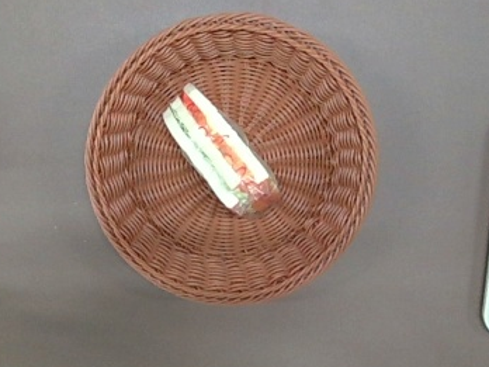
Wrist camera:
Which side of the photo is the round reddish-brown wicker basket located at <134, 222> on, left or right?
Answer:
left
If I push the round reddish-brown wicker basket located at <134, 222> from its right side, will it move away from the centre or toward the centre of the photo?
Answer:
away from the centre
